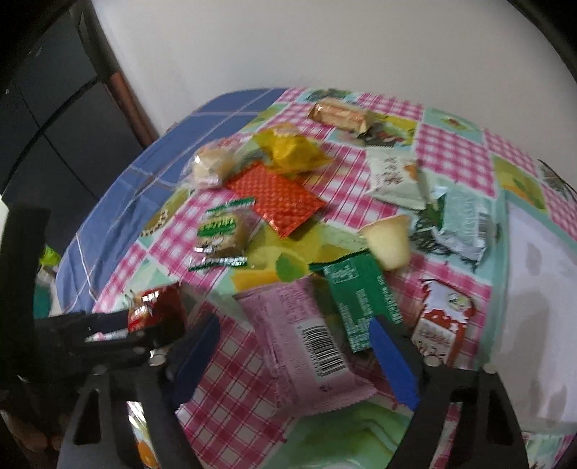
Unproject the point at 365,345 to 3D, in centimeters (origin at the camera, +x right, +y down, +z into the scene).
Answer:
(4.5, 5.7, 12.4)

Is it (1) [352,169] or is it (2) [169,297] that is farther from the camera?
(1) [352,169]

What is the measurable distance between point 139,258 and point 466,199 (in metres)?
0.38

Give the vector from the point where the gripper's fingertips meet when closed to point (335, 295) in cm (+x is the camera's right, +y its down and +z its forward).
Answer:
(2.8, -0.9, 1.8)

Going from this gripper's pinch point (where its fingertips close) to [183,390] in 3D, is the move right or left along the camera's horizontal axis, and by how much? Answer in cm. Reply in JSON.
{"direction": "left", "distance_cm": 4.2}

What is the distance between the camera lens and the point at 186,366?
0.229ft

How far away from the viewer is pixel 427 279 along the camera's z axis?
15.4 cm

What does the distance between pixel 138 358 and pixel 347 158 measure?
0.28 m

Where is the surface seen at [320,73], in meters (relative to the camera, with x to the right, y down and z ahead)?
(0.062, -0.398, 0.366)

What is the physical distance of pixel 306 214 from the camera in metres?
0.21

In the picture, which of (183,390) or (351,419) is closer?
(183,390)

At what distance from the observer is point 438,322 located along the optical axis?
4.78 inches

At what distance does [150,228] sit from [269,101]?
35.8cm

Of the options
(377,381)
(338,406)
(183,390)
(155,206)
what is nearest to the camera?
(183,390)

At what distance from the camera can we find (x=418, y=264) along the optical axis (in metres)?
0.17

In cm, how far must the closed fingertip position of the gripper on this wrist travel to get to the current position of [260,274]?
7.4

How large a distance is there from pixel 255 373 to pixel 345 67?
525 mm

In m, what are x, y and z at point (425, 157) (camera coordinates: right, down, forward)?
(0.171, -0.124, 0.229)

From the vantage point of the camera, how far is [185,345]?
0.08 meters

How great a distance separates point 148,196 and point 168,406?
0.35 metres

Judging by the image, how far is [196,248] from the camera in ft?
0.67

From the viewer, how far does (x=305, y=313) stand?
0.447 feet

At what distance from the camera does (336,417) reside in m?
0.12

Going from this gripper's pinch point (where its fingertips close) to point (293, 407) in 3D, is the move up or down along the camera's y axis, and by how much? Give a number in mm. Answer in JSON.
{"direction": "down", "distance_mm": 52}

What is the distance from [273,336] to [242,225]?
0.380 feet

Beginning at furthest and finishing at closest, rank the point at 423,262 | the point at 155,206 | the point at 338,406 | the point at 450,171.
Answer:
the point at 155,206 → the point at 450,171 → the point at 423,262 → the point at 338,406
